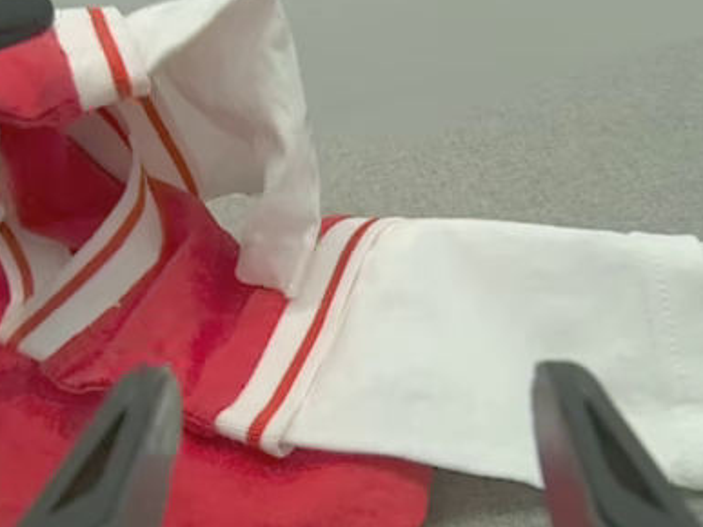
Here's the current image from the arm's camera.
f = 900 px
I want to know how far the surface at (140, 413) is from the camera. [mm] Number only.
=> 95
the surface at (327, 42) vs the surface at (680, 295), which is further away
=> surface at (327, 42)
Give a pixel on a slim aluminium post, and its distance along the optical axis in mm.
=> not found
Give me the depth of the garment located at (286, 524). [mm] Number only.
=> 201
